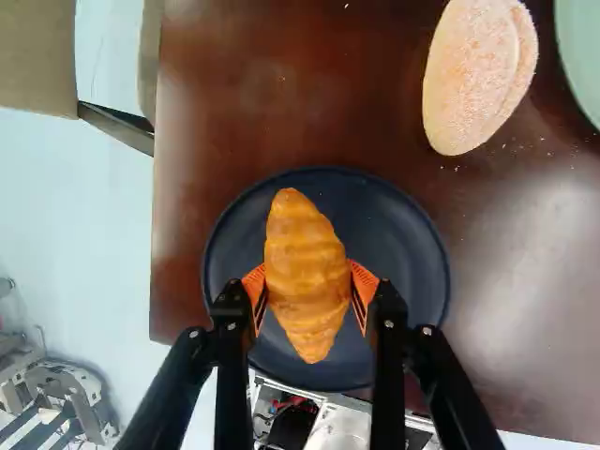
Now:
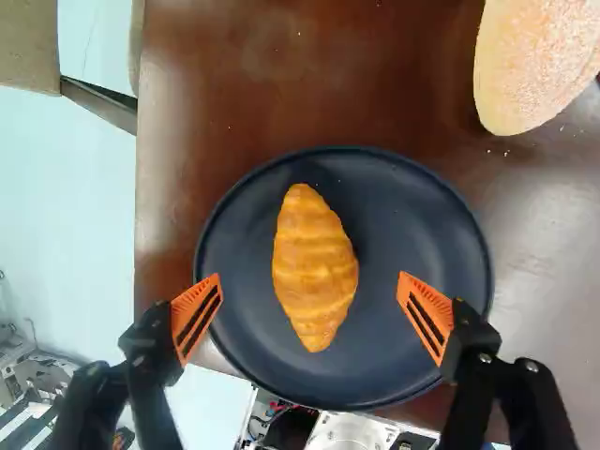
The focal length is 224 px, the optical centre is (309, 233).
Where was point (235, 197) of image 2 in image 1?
[236, 210]
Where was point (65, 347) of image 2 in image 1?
[74, 354]
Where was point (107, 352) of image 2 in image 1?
[115, 359]
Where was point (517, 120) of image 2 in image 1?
[454, 145]
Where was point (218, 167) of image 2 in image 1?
[221, 185]
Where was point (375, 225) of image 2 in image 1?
[353, 230]
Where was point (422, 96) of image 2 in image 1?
[385, 124]
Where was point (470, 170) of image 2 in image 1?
[429, 183]
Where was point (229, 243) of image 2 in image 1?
[231, 248]
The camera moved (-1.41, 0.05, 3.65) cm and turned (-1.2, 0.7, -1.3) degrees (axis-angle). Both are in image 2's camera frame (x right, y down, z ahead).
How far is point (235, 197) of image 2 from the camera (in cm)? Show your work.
Match in image 1: (236, 210)
Lens distortion: small
With the camera's turn undone = (236, 210) rotated by (1.2, -0.7, 1.3) degrees = (233, 203)
Disparity in y = 203 − 197 = 6 px, too small to triangulate
Depth by eye ≈ 18.1 cm
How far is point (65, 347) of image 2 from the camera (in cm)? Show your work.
Match in image 1: (74, 354)
Lens distortion: too large to triangulate
Depth by eye ≈ 133.3 cm
